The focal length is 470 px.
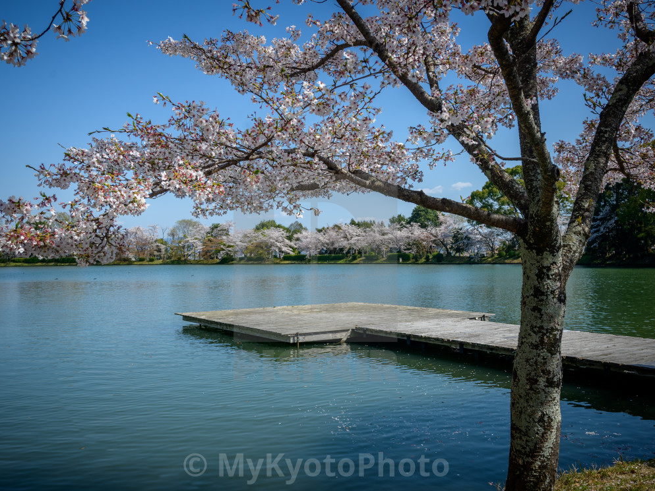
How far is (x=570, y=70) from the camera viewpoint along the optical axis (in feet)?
25.4

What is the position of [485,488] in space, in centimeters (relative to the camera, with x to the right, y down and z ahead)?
(212, 326, 638)

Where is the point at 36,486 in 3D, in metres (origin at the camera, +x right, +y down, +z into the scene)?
(-4.07, 3.37, 6.49)

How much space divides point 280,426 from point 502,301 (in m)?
20.0

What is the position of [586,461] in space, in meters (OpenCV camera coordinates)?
(3.81, 3.18, 7.04)

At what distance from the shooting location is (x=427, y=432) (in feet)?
27.3

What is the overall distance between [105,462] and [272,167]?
524cm

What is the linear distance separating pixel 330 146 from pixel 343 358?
898 centimetres

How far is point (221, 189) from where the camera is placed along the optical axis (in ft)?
17.6

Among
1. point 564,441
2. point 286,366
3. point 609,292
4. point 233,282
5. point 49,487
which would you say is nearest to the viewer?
point 49,487

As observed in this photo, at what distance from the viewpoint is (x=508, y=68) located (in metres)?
4.12

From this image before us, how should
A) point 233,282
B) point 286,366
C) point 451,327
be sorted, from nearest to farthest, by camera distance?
point 286,366, point 451,327, point 233,282

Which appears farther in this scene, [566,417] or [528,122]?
[566,417]

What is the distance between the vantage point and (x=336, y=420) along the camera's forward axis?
8.94 metres

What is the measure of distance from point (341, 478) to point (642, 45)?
7071 mm

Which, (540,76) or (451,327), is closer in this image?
(540,76)

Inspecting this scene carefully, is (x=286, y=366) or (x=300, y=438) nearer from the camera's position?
(x=300, y=438)

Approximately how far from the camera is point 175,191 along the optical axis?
5.41 m

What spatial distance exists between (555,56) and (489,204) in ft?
227

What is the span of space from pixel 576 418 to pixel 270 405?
5876mm

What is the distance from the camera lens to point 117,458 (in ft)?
24.1

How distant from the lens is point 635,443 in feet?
25.1

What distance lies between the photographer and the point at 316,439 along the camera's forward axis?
809 centimetres
